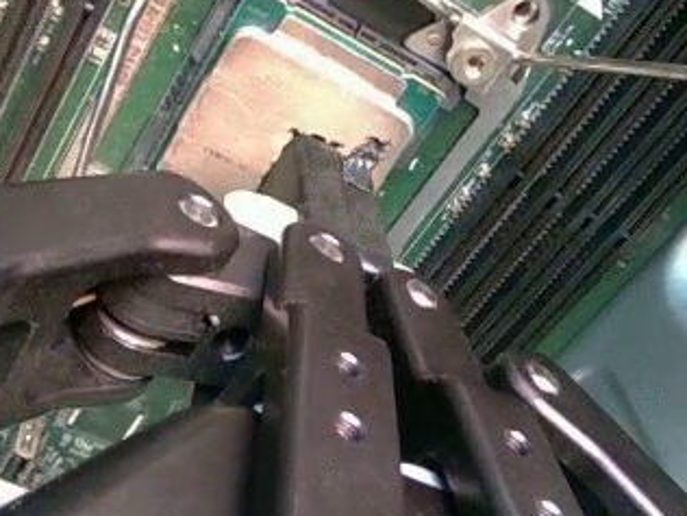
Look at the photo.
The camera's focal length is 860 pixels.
In this image, the depth of the cpu near [261, 107] is roughly 16.9 cm.
In this image, the depth of the spot at [490, 101] is roughly 18.1 cm.
The distance of the spot at [490, 101] from the cpu near [261, 107] is about 4.7 cm.
Straight-line distance, the spot at [277, 297] to the spot at [75, 22]: 8.9 cm.
The range from the camera to the spot at [668, 408] is 18.8 cm.
The spot at [518, 18] is at a depth of 17.4 cm.
The spot at [370, 369] sits 9.4 cm from the camera.
